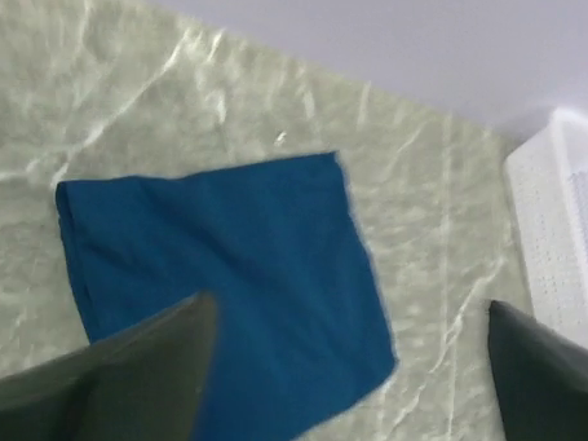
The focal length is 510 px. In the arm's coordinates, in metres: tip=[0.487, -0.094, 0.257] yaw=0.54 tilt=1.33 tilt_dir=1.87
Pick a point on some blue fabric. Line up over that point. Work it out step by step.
Blue fabric: pixel (262, 236)
Where the gripper would land: (92, 370)
Offset right in the picture ≈ 0.105 m
Offset up in the picture ≈ 0.115 m
Picture right, in the arm's axes = (cos(yaw), sin(yaw)) = (cos(0.54), sin(0.54)) = (0.858, 0.514)
Picture up, in the arm's axes = (-sin(yaw), cos(yaw)) = (-0.514, 0.858)
Move = offset right × picture right + offset up × picture up = 0.105 × (0.858, 0.514) + 0.115 × (-0.514, 0.858) = (0.031, 0.153) m
Goal = tip + move = (0.487, -0.094) + (0.031, 0.153) = (0.518, 0.059) m
Distance to move = √(0.031² + 0.153²) = 0.156 m
Lined up before the move (within 0.02 m)? 0.156 ≥ 0.02, so no
